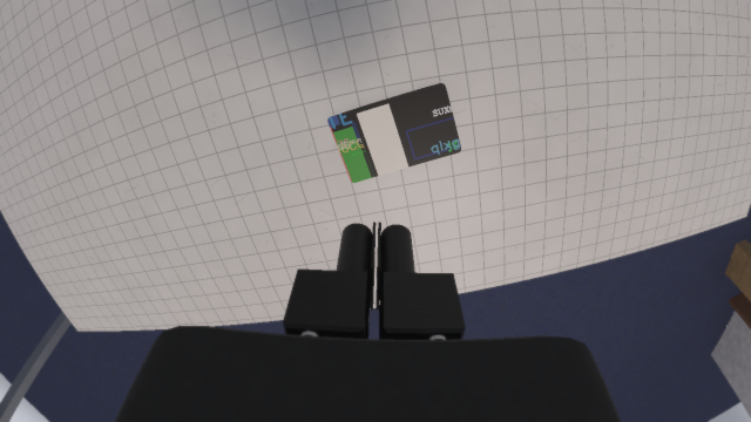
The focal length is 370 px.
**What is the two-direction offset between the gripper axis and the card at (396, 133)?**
0.5 inches to the right and 0.4 inches up

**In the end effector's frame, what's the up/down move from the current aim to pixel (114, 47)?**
3.7 inches up

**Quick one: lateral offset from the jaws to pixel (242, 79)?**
3.8 inches to the left

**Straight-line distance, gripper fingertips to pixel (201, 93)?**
about 7.1 inches

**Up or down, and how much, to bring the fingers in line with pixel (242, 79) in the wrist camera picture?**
2.1 inches up

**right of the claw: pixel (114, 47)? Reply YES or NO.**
NO

